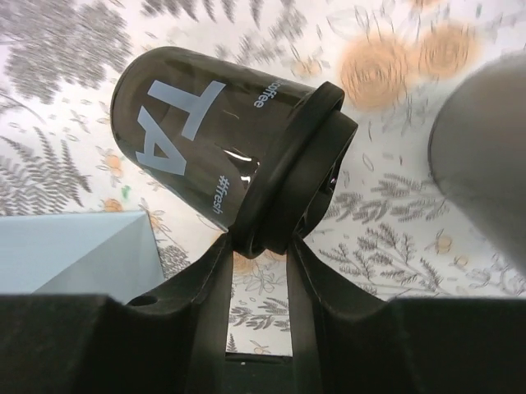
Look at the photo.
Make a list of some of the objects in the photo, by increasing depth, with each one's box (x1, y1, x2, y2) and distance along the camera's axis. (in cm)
- gray cylindrical object: [429, 53, 526, 273]; 14.9 cm
- light blue box: [0, 211, 164, 303]; 25.0 cm

